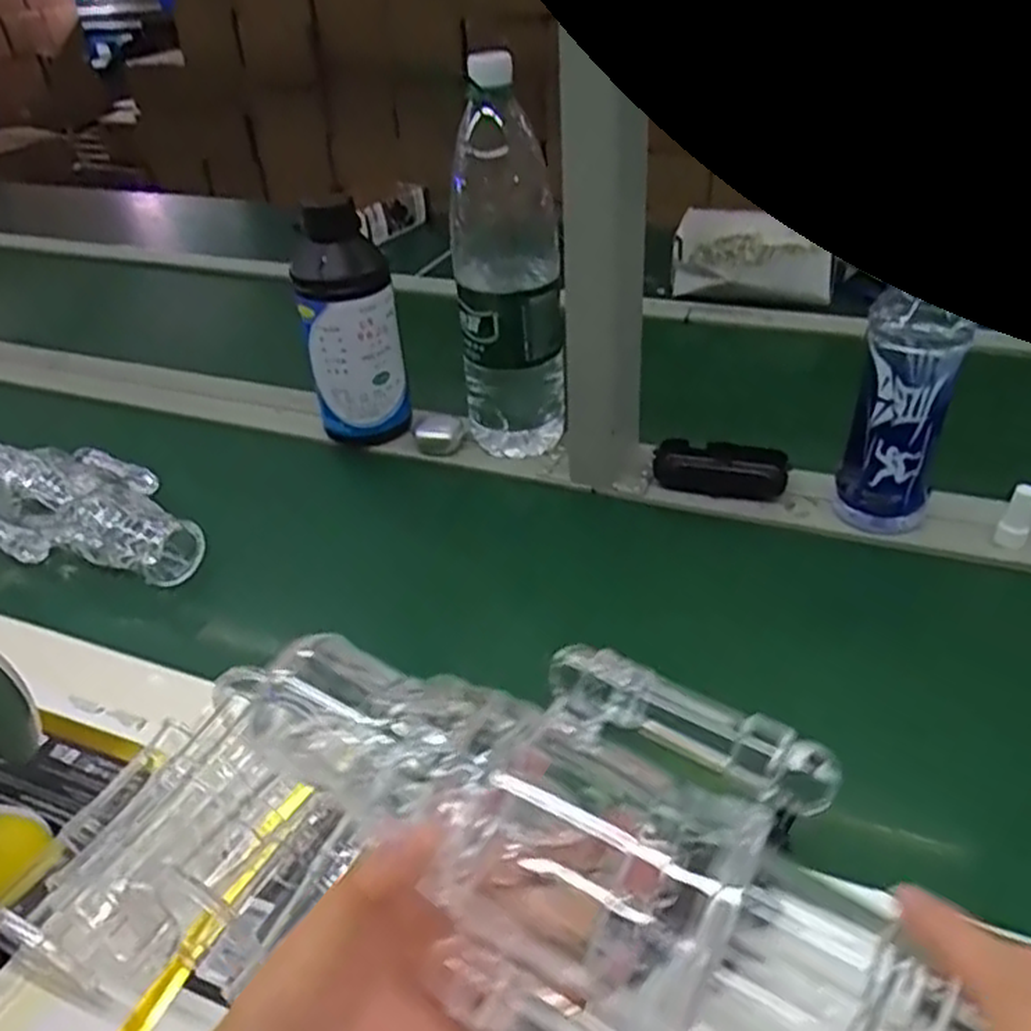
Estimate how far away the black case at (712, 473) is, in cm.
72.1
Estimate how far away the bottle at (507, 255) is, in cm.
70.9
